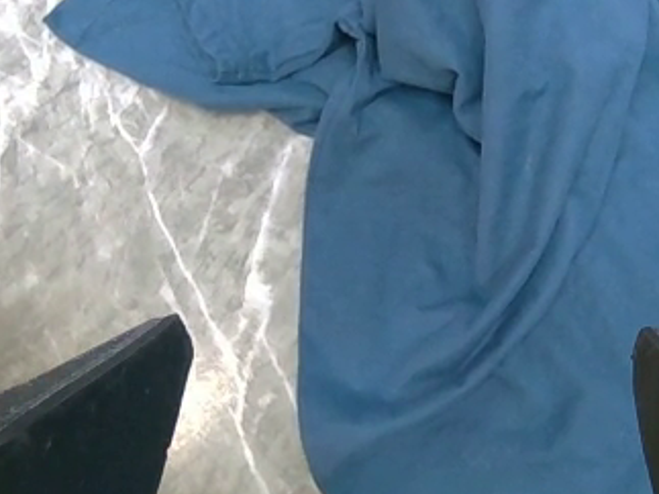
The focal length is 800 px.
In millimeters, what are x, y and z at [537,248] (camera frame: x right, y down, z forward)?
(98, 1, 366)

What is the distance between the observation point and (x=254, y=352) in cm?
41.0

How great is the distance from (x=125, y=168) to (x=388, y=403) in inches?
7.13

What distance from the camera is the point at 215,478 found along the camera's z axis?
39.6 centimetres

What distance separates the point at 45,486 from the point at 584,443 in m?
0.346

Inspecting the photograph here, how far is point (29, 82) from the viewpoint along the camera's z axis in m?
0.438

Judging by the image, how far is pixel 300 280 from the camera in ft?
1.362

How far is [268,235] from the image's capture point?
0.423 meters

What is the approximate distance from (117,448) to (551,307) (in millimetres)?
326

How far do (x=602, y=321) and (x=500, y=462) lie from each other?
0.304 feet

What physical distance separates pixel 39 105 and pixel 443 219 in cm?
21.8

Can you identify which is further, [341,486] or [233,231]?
[233,231]

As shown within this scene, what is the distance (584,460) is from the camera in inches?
15.64

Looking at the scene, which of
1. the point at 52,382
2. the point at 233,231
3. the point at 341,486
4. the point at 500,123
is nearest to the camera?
the point at 52,382

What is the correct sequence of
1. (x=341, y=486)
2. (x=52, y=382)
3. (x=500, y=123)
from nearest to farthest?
1. (x=52, y=382)
2. (x=500, y=123)
3. (x=341, y=486)

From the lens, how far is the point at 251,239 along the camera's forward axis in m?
0.422

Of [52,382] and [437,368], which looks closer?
[52,382]

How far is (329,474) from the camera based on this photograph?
38.0cm

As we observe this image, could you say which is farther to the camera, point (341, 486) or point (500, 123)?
point (341, 486)

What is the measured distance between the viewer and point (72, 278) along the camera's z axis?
0.416 meters

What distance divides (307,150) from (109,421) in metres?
0.322

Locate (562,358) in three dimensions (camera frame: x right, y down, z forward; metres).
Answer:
(0.122, 0.059, 0.408)

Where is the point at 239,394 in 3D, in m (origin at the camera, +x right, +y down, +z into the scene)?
(-0.043, 0.073, 0.405)
